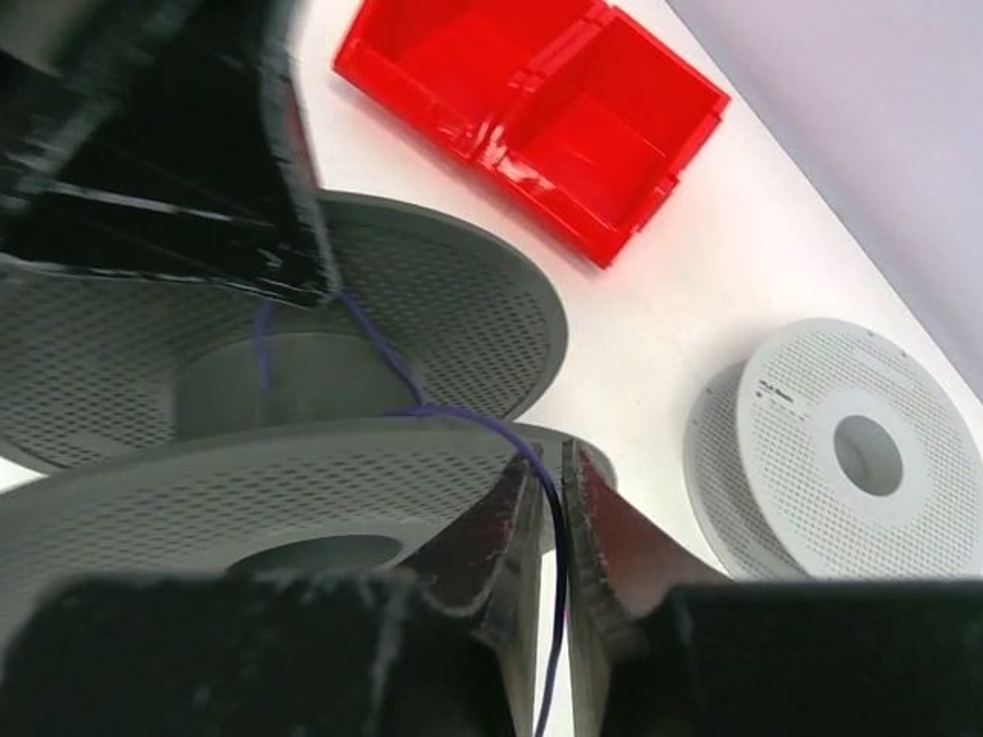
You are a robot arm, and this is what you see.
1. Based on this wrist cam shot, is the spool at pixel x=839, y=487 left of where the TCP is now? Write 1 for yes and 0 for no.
0
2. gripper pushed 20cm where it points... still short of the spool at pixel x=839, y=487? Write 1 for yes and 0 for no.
0
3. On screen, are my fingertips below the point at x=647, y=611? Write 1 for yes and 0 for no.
0.
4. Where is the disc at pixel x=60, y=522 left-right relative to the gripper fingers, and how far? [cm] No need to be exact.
Left by 10cm.
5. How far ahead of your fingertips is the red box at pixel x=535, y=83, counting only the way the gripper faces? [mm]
Approx. 349mm.
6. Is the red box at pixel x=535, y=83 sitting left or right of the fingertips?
Left.
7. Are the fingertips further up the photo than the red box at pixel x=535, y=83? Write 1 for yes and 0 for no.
0.
